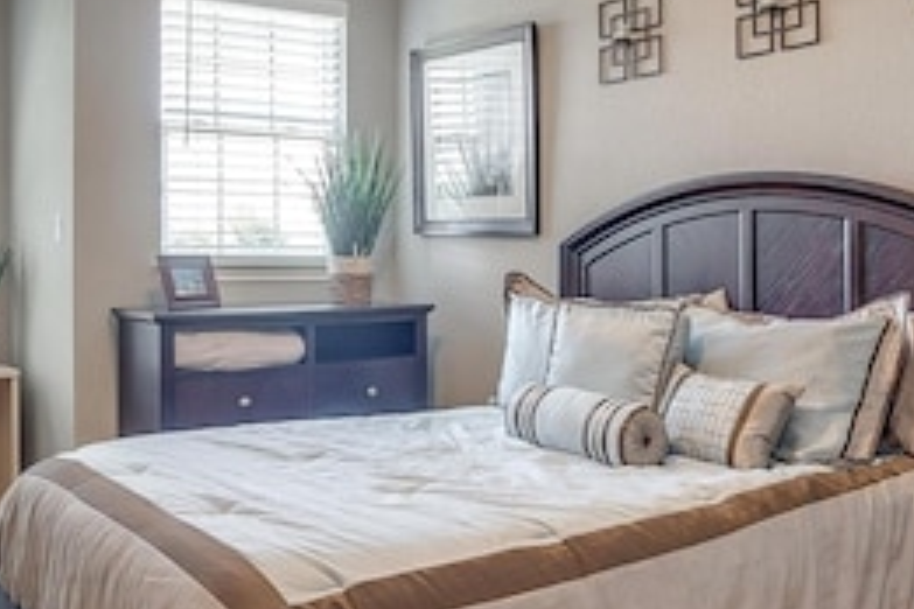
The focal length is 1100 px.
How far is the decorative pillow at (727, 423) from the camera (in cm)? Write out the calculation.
Edges: (660, 408), (783, 431)
Physical size ≈ 31.4 cm
Size in pixels = √((783 - 660)² + (431 - 408)²) = 125 px
Depth = focal length × physical size / size in pixels = 1100 × 31.4 / 125 = 276.3 cm
